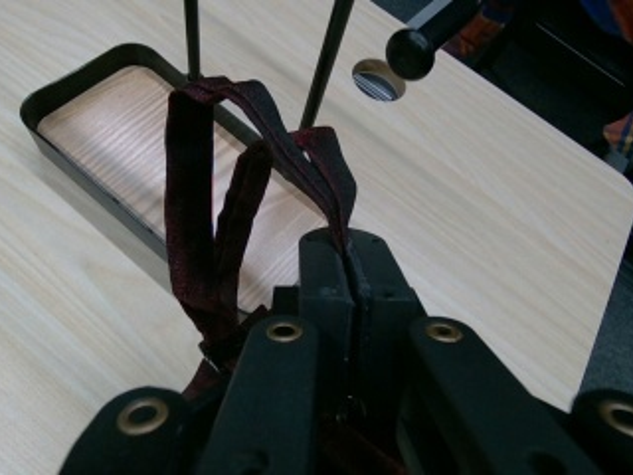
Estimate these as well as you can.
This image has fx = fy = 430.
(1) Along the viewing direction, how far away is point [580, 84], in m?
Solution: around 0.918 m
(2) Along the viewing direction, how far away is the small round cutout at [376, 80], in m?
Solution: around 0.379 m
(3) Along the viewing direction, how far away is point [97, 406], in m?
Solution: around 0.221 m
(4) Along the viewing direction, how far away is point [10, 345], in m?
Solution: around 0.222 m
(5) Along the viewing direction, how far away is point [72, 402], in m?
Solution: around 0.218 m
